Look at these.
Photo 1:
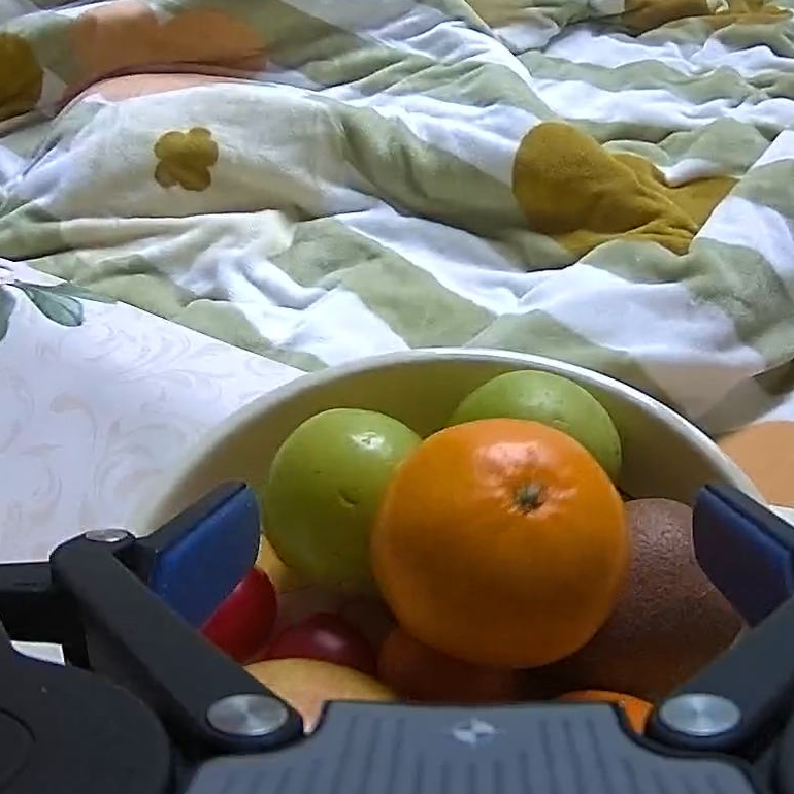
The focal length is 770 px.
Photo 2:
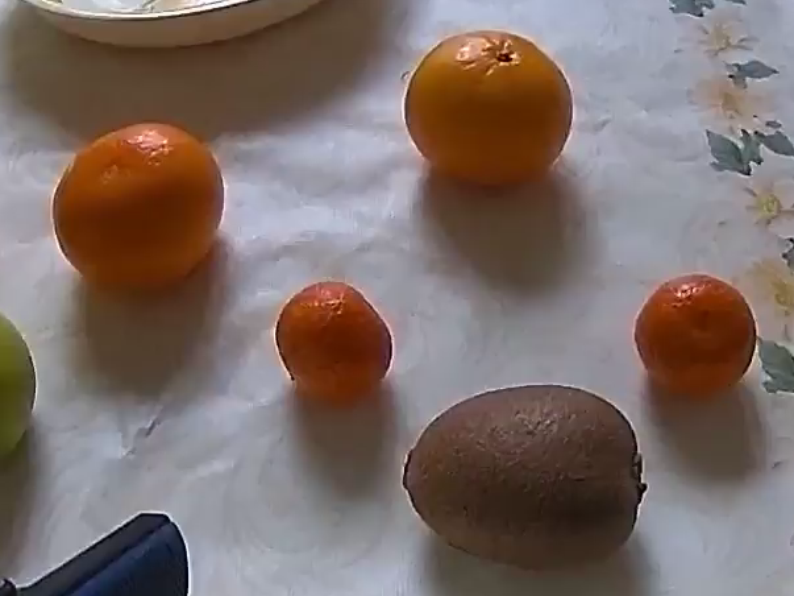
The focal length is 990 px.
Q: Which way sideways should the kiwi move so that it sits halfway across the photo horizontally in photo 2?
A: left
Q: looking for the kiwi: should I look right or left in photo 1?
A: right
